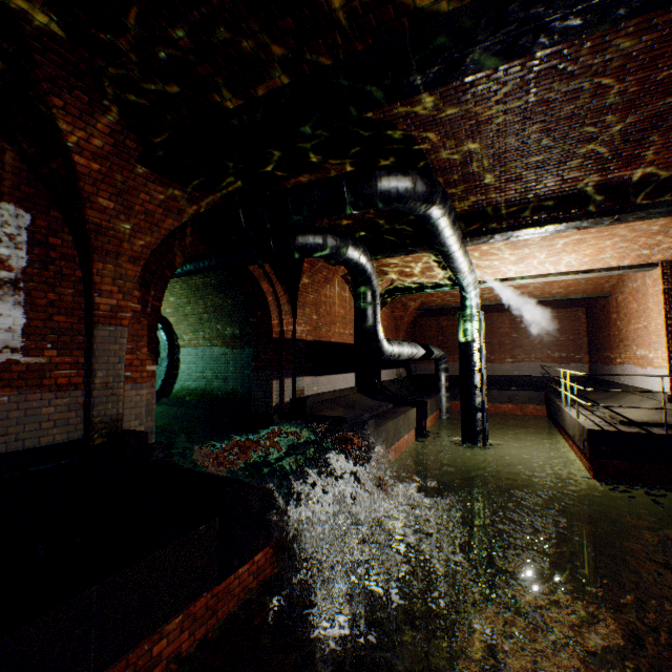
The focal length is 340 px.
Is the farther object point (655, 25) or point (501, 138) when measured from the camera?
point (501, 138)

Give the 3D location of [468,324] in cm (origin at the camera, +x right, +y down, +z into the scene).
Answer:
(459, -38, 1161)

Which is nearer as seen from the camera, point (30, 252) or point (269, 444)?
point (30, 252)

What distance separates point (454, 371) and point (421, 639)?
15.3m

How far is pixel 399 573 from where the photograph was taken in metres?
9.38

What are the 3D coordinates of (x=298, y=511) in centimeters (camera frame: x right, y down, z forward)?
(-57, 267, 511)

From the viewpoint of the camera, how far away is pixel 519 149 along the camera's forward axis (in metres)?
4.91

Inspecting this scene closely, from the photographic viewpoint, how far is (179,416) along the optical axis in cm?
1012

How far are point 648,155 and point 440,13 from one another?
4468mm

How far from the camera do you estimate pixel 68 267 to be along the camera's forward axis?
455 centimetres

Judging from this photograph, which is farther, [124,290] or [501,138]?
[124,290]

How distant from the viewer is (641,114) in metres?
4.23

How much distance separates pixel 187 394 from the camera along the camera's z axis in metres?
10.9

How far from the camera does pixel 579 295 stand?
1454 centimetres

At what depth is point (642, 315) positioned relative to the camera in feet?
35.7

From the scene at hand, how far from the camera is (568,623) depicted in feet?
26.7

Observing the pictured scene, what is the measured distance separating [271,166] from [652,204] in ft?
21.5

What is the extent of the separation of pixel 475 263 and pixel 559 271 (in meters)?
2.70

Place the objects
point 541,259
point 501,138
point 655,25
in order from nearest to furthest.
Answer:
point 655,25 → point 501,138 → point 541,259

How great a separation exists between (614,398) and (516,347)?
8.06 meters

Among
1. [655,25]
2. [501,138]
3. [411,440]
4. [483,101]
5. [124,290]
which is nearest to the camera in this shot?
[655,25]

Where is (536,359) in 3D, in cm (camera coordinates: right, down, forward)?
(1152, 136, 1934)

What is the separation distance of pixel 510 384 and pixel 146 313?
19.2 m
